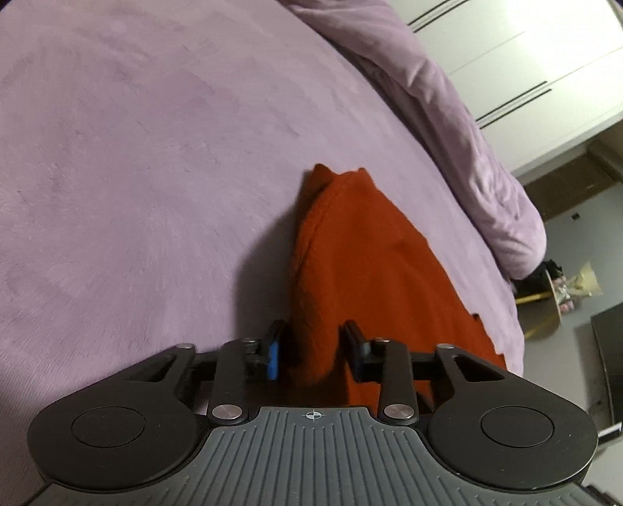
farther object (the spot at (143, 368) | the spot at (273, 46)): spot at (273, 46)
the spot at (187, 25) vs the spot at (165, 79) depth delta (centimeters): 4.2
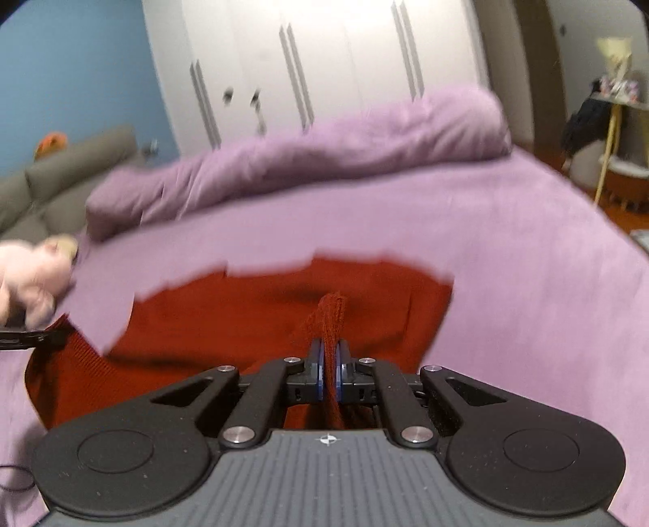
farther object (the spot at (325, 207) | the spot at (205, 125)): spot at (205, 125)
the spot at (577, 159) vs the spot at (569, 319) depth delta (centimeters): 121.7
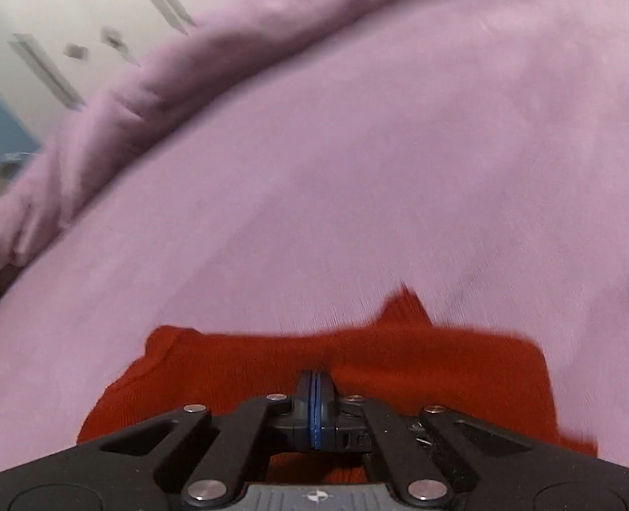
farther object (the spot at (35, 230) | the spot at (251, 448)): spot at (35, 230)
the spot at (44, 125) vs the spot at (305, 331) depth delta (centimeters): 157.4
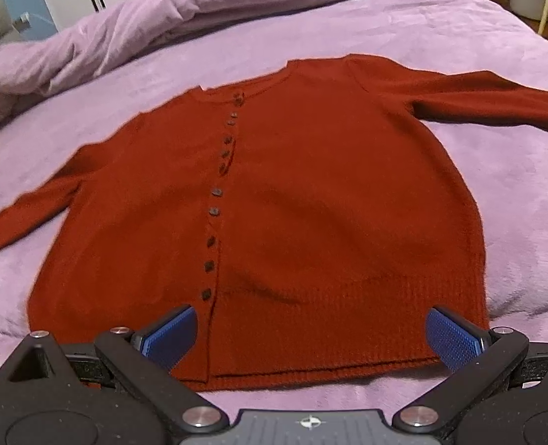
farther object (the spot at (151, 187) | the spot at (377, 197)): spot at (151, 187)
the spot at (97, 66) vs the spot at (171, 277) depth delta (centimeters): 65.1
